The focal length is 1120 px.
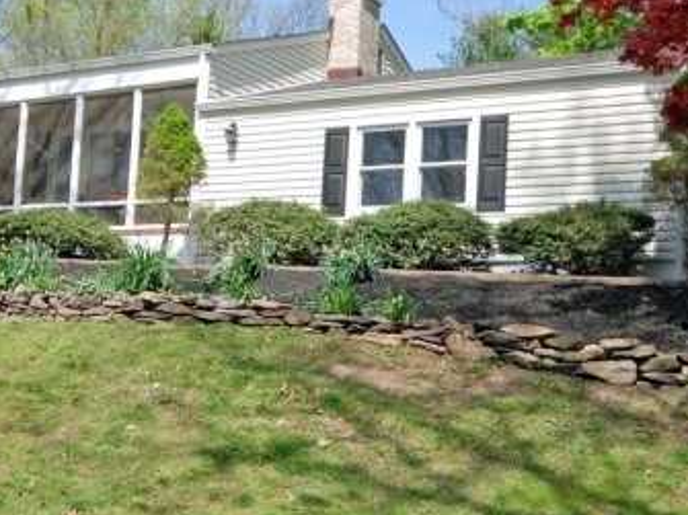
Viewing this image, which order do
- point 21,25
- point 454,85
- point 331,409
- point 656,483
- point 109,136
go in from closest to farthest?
point 656,483, point 331,409, point 454,85, point 109,136, point 21,25

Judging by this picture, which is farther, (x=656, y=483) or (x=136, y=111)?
(x=136, y=111)

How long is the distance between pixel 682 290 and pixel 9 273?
6951 millimetres

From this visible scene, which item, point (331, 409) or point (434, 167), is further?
point (434, 167)

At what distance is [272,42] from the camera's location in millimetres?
18398

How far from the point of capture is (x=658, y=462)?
735 centimetres

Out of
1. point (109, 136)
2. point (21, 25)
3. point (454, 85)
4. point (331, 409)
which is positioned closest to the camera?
point (331, 409)

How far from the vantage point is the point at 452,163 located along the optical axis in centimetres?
1520

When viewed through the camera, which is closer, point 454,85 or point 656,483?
point 656,483

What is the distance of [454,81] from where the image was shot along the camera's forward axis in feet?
50.0

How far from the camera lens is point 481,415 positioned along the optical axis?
8.16m

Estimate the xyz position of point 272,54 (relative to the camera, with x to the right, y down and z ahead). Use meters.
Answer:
(-1.19, -3.34, 18.47)

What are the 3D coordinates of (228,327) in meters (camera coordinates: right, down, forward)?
(-1.08, 0.66, 10.46)

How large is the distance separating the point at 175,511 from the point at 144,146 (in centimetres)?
1164

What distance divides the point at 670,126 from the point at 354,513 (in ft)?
17.4

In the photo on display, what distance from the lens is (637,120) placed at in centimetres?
1408

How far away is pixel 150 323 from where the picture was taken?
35.4 ft

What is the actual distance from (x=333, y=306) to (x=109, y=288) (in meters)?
2.65

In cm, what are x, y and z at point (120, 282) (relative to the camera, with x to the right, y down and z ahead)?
(-232, 26, 1151)

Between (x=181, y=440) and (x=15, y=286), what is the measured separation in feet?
15.8

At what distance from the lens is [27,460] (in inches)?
298

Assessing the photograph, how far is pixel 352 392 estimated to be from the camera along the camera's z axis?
339 inches

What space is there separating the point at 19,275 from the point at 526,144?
6.69 m
